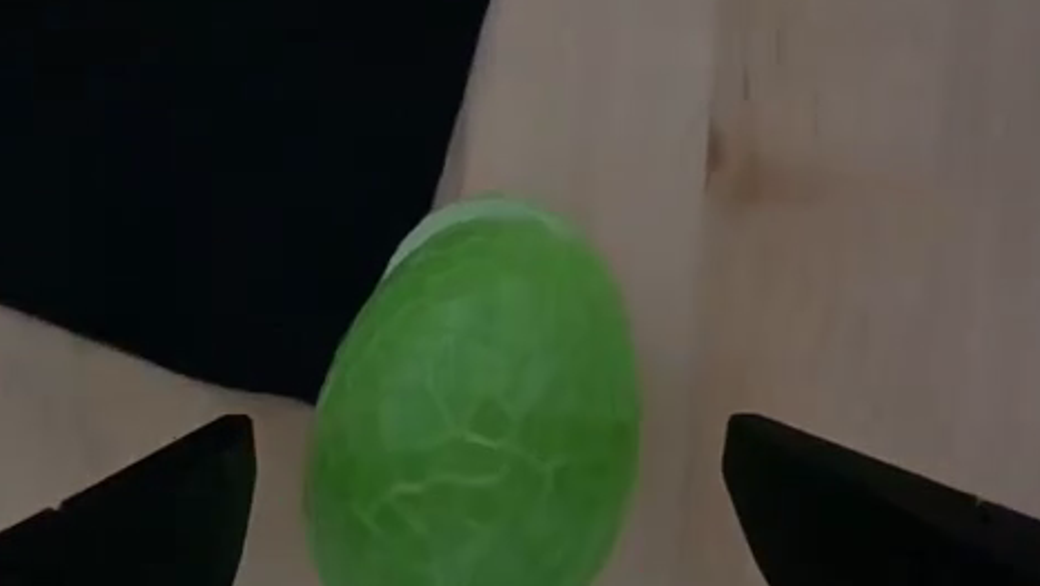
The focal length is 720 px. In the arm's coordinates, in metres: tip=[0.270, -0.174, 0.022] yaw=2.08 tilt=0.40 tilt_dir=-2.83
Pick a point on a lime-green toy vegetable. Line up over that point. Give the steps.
Lime-green toy vegetable: at (477, 464)
Spot straight below the gripper: (498, 454)
Error right in the image ≈ -0.003 m
Error up in the image ≈ -0.002 m
Image right, in the arm's axes = (cos(yaw), sin(yaw)) = (cos(2.08), sin(2.08)) = (-0.487, 0.873)
Image up, in the arm's axes = (-sin(yaw), cos(yaw)) = (-0.873, -0.487)
Move = error right × image right + error up × image up = -0.003 × (-0.487, 0.873) + (-0.002) × (-0.873, -0.487) = (0.003, -0.002) m
Target = tip + move = (0.270, -0.174) + (0.003, -0.002) = (0.273, -0.176) m
Distance to move = √(0.003² + (-0.002)²) = 0.004 m
Lined up before moving (within 0.02 m)? 0.004 < 0.02, so yes
